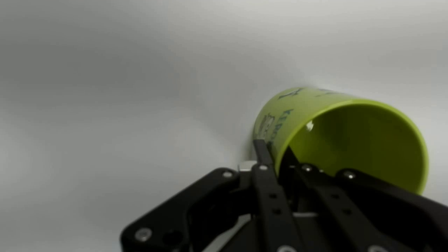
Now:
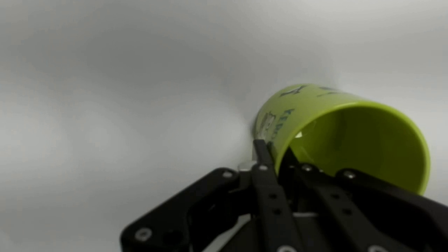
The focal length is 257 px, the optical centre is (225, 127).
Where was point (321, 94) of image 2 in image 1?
moved
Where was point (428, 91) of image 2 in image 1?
out of view
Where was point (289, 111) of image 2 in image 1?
moved
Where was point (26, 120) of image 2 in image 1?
hidden
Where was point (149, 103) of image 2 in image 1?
hidden
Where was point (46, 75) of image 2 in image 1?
hidden
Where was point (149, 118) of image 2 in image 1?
hidden
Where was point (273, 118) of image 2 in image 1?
moved
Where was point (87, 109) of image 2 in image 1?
hidden
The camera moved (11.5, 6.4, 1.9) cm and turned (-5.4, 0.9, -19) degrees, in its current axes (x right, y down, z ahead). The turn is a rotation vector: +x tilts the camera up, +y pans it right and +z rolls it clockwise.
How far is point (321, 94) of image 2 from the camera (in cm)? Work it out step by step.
Same point in image 1: it moved, so can't triangulate
Depth by eye ≈ 15.7 cm
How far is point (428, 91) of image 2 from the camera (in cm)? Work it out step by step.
Same point in image 1: out of view, so can't triangulate
Depth by eye ≈ 21.3 cm
